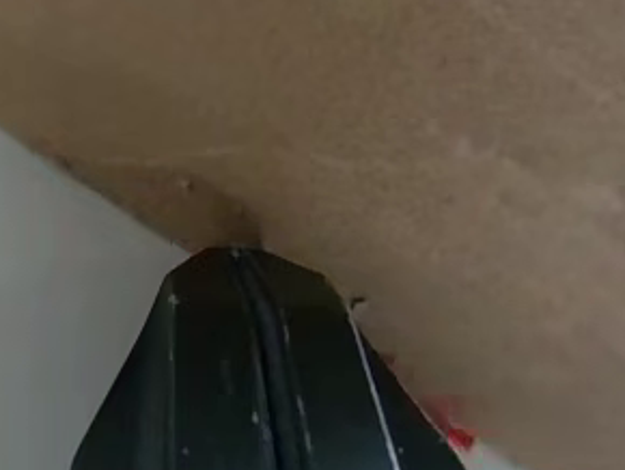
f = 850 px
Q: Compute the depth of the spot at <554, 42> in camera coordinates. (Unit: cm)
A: 6.9 cm.
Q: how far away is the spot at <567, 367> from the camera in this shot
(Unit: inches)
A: 4.1 in.
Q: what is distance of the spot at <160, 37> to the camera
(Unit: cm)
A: 7.0 cm.
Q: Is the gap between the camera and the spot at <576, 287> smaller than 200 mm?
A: Yes.
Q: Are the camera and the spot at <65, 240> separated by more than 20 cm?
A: No.
